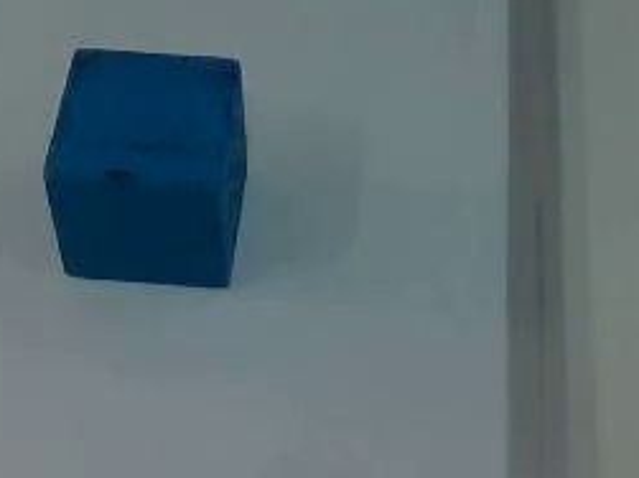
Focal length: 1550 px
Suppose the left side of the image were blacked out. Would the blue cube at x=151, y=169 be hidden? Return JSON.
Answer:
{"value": "yes"}
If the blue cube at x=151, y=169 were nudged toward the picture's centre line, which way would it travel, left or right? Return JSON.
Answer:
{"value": "right"}
